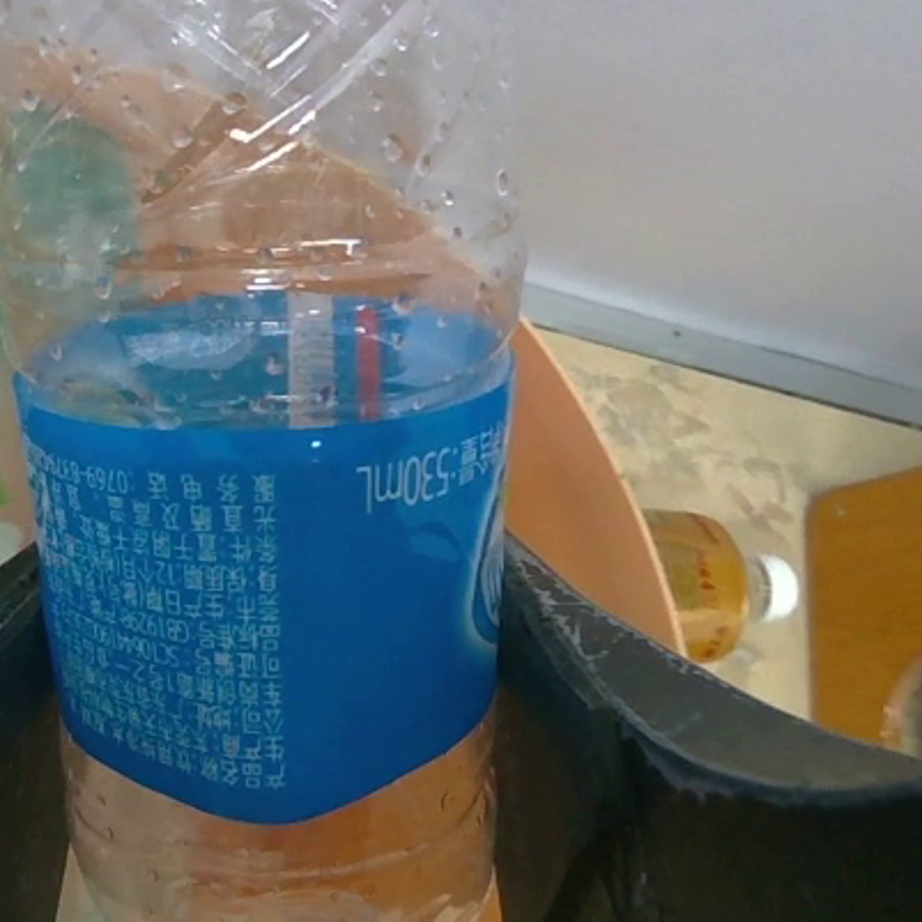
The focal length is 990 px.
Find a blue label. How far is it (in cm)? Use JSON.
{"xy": [270, 555], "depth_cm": 8.9}
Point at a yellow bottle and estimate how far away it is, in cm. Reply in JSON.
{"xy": [739, 589], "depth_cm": 40.3}
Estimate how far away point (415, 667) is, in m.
0.097
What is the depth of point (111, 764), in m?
0.100
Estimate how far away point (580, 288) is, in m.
0.499
